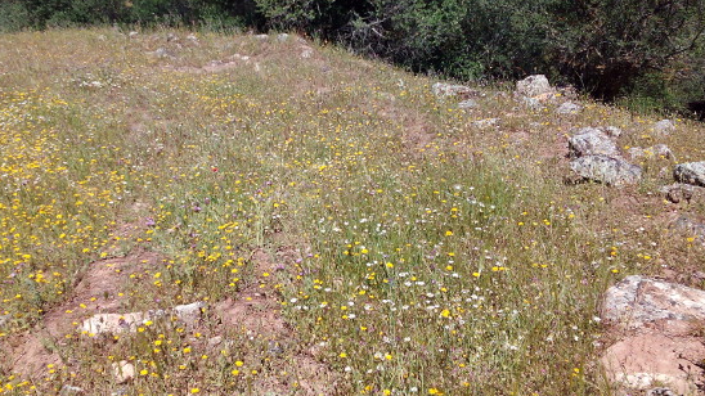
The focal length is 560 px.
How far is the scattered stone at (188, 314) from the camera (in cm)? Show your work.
Endpoints: (171, 314), (207, 307)
Physical span ≈ 35.6 cm
Span in pixels = √((207 - 171)² + (314 - 307)²) = 37 px
Distance = focal length × physical span / span in pixels = 560 × 35.6 / 37 = 538.8 cm
